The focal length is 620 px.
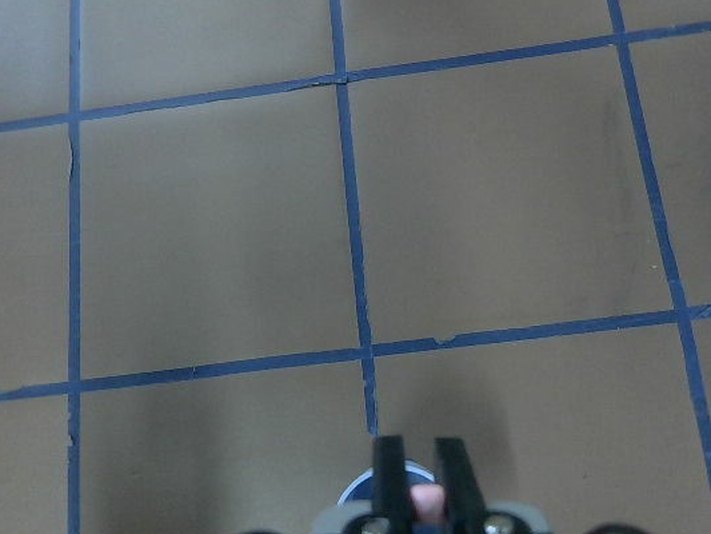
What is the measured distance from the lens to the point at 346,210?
0.517 m

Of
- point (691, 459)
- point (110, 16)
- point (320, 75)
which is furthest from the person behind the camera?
point (110, 16)

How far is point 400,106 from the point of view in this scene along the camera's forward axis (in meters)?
0.530

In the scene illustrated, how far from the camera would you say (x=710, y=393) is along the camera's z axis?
0.458 meters

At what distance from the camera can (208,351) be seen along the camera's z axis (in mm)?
507

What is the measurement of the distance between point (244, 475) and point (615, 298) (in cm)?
31.9

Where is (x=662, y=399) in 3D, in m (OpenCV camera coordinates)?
(0.230, 0.100, 0.461)

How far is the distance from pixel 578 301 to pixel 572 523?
16.4 centimetres

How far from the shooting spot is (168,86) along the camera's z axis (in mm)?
559

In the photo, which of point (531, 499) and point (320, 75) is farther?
point (320, 75)

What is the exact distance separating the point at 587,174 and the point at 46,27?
51.0 centimetres

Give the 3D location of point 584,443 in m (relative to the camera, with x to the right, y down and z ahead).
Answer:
(0.171, 0.132, 0.461)

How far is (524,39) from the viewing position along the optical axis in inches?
20.86

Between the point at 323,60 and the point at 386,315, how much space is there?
0.233 metres

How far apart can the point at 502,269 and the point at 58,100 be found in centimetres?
42.3

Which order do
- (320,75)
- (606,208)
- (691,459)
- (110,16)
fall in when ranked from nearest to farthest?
(691,459)
(606,208)
(320,75)
(110,16)

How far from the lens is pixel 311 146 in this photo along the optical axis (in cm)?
53.2

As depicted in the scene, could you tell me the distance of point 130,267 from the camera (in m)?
0.528

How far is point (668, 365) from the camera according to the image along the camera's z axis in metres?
0.465

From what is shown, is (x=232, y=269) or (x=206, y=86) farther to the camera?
(x=206, y=86)

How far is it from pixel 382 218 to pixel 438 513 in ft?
1.267

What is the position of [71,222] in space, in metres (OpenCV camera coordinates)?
(-0.245, -0.039, 0.542)

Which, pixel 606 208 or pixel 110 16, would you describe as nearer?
pixel 606 208
